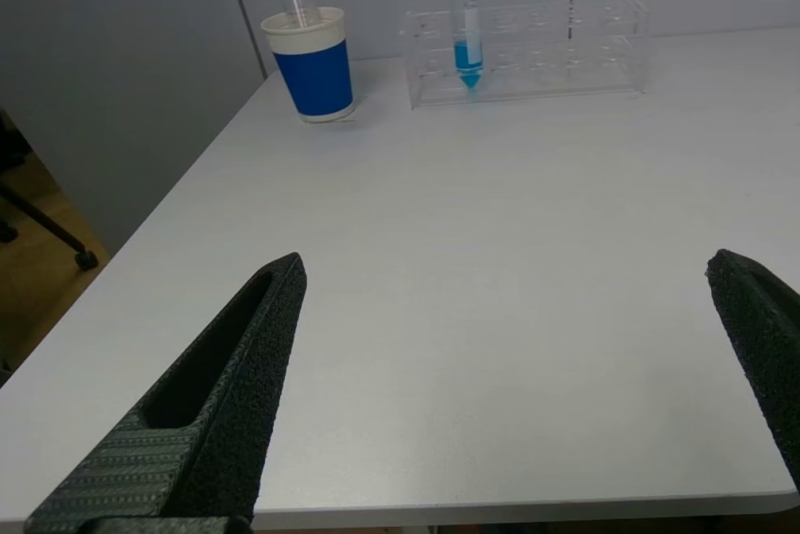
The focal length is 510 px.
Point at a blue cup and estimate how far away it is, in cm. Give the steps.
Position in the image: (313, 67)
Edge pixels: (277, 65), (348, 56)
Span in pixels = sqrt((348 - 277)**2 + (65 - 56)**2) = 72 px
Real span ~ 6.8 cm
Distance = focal length * real span / span in pixels = 510 * 6.8 / 72 = 48.2 cm
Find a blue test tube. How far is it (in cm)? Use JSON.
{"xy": [468, 48], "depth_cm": 51.0}
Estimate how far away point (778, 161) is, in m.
0.39
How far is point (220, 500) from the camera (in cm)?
7.7
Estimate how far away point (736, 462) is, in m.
0.22
